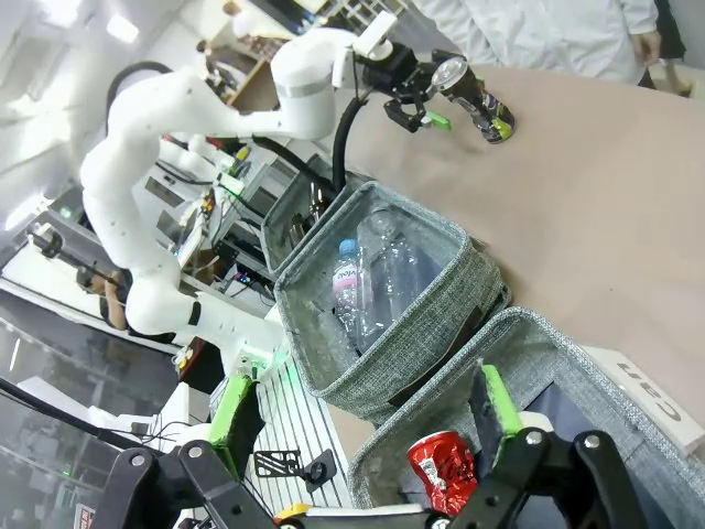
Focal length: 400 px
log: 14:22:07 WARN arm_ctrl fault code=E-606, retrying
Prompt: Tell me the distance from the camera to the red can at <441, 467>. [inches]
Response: 11.6

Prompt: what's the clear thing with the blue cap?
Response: It's a plastic bottle.

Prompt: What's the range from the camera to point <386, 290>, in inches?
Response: 21.9

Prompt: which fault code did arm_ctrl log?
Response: arm_ctrl logged fault code E-606.

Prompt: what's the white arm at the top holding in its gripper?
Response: It's holding a dark can with some green and yellow on it.

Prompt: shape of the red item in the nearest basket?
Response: cylindrical, slightly dented

